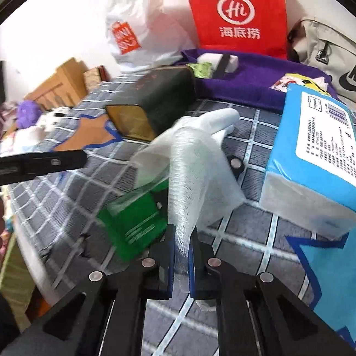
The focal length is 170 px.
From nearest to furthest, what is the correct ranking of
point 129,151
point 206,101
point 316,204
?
point 316,204, point 129,151, point 206,101

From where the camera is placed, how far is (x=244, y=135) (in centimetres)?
18.9

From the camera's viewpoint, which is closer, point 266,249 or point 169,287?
point 169,287

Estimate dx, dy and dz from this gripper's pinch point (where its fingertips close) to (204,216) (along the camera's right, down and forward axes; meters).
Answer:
(0.018, -0.012, 0.005)

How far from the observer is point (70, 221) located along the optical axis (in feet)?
0.56

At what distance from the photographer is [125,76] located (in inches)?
16.51

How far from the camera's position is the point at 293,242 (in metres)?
0.11

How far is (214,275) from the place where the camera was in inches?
2.73

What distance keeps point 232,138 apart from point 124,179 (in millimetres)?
135

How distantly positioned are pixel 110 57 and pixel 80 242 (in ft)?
2.62

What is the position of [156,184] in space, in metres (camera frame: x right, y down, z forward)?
(-0.019, 0.006, 0.151)

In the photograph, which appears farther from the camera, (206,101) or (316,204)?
(206,101)

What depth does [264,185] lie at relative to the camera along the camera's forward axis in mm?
108

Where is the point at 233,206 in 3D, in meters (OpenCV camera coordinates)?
(0.048, 0.025, 0.140)

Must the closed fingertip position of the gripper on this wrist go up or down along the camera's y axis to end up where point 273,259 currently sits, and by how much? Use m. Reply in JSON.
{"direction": "down", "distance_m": 0.020}

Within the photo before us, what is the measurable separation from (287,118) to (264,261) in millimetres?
120

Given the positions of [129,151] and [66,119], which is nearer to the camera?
[129,151]

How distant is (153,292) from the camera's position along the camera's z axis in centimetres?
6.3

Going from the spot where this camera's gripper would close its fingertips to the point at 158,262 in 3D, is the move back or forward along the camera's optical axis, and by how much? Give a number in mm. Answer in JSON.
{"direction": "back", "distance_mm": 48}

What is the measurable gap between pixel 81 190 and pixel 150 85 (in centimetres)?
15.9

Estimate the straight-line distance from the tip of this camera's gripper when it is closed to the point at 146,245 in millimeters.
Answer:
35

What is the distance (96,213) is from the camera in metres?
0.17

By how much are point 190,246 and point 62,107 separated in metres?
1.39

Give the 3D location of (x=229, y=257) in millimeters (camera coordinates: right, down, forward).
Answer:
(40, 62, 117)

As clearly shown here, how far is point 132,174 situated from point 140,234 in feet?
0.25

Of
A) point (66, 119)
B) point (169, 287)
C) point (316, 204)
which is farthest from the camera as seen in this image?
point (66, 119)

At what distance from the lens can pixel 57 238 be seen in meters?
0.16
